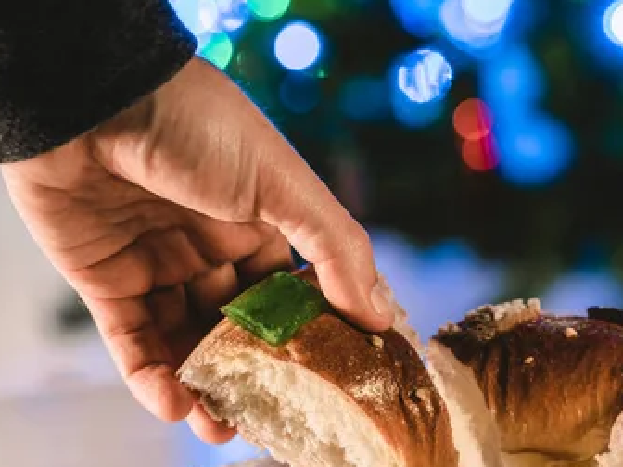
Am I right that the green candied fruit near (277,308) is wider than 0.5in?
Yes

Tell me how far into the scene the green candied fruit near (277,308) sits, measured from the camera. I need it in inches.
24.2in

